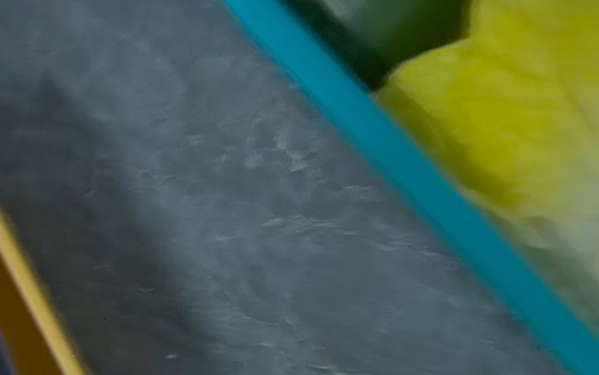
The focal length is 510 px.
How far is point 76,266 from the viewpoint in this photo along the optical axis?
0.830ft

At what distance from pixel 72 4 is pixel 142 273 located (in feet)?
0.458

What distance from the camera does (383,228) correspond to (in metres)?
0.294

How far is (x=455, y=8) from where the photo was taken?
0.226m

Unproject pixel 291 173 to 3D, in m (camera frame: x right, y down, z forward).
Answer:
(-0.007, -0.006, 0.285)

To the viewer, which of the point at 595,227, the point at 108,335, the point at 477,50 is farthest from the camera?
the point at 108,335

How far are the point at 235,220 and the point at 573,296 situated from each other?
6.21 inches

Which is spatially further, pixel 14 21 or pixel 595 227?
pixel 14 21

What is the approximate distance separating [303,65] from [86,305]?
0.539ft

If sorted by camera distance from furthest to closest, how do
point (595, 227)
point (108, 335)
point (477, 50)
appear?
point (108, 335) → point (595, 227) → point (477, 50)

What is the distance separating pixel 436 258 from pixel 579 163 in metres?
0.100

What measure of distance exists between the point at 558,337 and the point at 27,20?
0.913 ft

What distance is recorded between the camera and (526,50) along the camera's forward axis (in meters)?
0.202

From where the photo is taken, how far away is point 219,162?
27.7cm

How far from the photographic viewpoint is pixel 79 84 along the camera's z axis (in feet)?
0.864

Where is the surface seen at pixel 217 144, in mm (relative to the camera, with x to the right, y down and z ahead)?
(-46, -21, 278)

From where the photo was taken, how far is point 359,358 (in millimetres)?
284

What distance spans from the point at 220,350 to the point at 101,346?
0.206 ft

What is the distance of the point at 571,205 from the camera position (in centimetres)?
22.3

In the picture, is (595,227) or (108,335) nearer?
(595,227)

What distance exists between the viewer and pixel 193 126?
0.275 m

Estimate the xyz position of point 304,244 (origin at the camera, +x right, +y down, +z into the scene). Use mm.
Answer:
(1, 29, 283)
